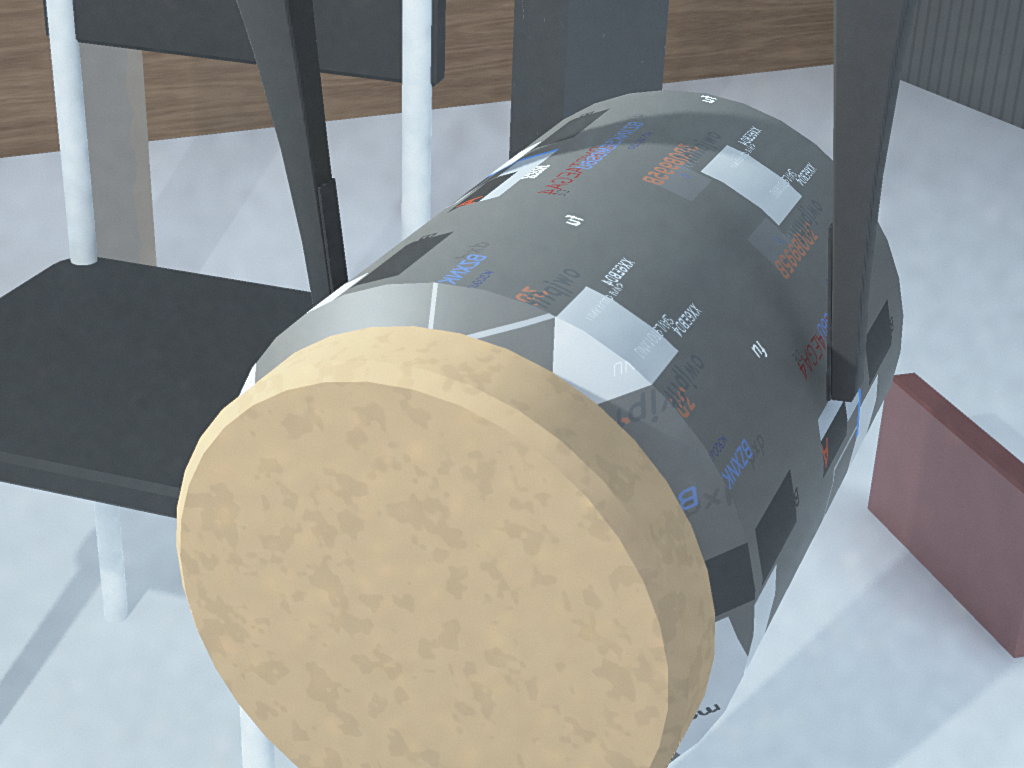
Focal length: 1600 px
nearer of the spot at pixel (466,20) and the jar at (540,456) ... jar at (540,456)
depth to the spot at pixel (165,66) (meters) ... 3.49
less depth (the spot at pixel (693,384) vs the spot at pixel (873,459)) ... spot at pixel (693,384)
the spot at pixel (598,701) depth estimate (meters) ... 0.21
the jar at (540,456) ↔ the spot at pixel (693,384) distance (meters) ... 0.03
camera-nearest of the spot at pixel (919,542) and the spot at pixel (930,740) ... spot at pixel (930,740)
